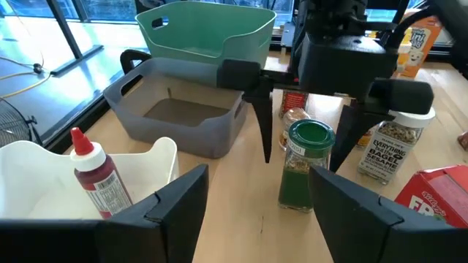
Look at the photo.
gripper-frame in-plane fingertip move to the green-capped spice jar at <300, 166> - right by 5.2 cm and down by 5.3 cm
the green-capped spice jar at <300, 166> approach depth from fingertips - 11.0 cm
